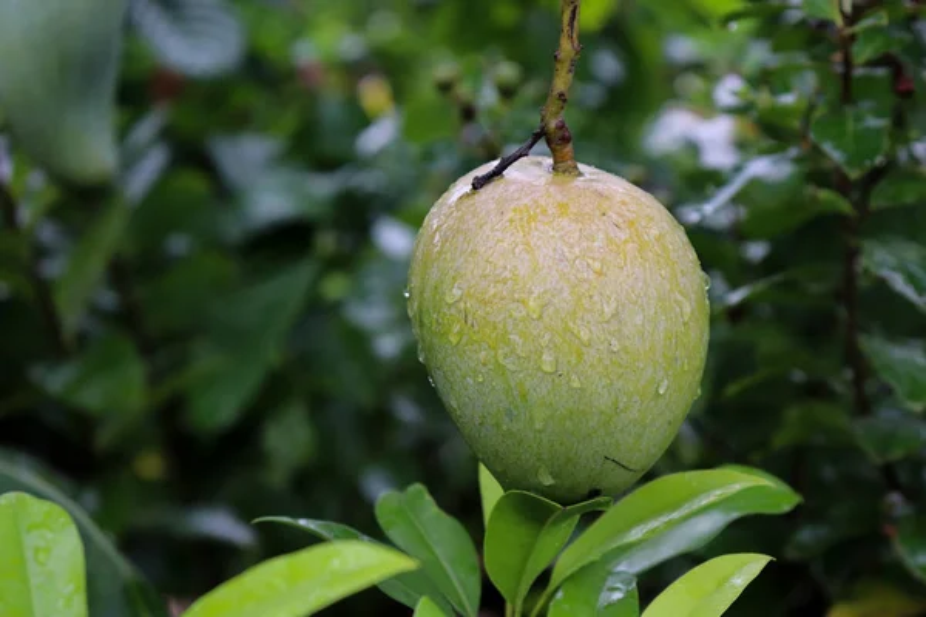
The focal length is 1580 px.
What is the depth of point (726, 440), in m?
0.763
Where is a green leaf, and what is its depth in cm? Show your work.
Position in the image: (673, 517)
Edges: (553, 569), (778, 480)
Size in pixels = sqrt((778 - 553)**2 + (569 - 480)**2) = 242 px
True size ~ 8.2 cm
Depth = focal length * true size / size in pixels = 1580 * 8.2 / 242 = 53.5 cm
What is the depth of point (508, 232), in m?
0.465
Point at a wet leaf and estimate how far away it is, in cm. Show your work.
Position in the image: (852, 139)
Edges: (812, 124), (886, 151)
Size in pixels = sqrt((886 - 812)**2 + (151 - 124)**2) = 79 px
True size ~ 3.1 cm
Depth = focal length * true size / size in pixels = 1580 * 3.1 / 79 = 62.0 cm
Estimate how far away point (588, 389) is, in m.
0.462
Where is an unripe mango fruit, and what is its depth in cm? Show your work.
Position in the image: (559, 324)
Edges: (510, 170), (615, 491)
Size in pixels = sqrt((615 - 510)**2 + (491 - 170)**2) = 338 px
True size ~ 10.0 cm
Depth = focal length * true size / size in pixels = 1580 * 10.0 / 338 = 46.7 cm
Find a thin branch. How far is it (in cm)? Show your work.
Position in the image: (508, 161)
Edges: (473, 188), (542, 133)
Size in pixels = sqrt((542 - 473)**2 + (188 - 133)**2) = 88 px
True size ~ 2.7 cm
Depth = focal length * true size / size in pixels = 1580 * 2.7 / 88 = 48.5 cm
